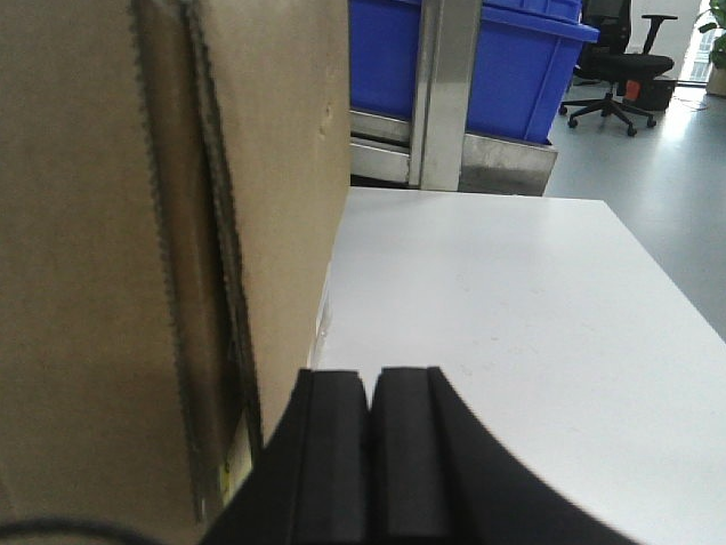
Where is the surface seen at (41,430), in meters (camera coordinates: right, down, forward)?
(-0.075, 0.037, 0.136)

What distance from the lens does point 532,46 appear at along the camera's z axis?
0.695m

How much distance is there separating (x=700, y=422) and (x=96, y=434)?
38.1cm

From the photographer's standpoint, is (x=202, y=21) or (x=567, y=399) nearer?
(x=202, y=21)

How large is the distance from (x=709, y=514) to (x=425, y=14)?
53.7 cm

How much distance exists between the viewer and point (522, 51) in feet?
2.292

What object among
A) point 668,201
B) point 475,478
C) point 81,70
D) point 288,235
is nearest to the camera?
point 475,478

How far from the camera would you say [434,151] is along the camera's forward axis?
69.9cm

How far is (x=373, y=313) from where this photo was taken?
0.472m

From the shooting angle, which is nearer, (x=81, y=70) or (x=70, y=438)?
(x=81, y=70)

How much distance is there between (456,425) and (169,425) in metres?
0.074

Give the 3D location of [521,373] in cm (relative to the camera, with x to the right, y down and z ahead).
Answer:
(11.5, 7.3, 41.7)

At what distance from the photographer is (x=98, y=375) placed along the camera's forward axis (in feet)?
0.416

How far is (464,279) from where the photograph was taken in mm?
528

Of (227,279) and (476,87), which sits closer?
(227,279)

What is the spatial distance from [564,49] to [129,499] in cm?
71.7

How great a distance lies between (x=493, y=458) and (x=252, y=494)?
33mm

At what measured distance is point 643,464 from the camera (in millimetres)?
349

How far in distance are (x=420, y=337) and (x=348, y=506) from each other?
14.79 inches

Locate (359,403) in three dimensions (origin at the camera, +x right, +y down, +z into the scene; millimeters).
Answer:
(-1, 23, 99)

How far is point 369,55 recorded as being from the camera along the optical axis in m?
0.699

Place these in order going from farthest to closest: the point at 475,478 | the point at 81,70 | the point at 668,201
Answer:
the point at 668,201 > the point at 81,70 > the point at 475,478

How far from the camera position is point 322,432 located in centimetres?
9.1
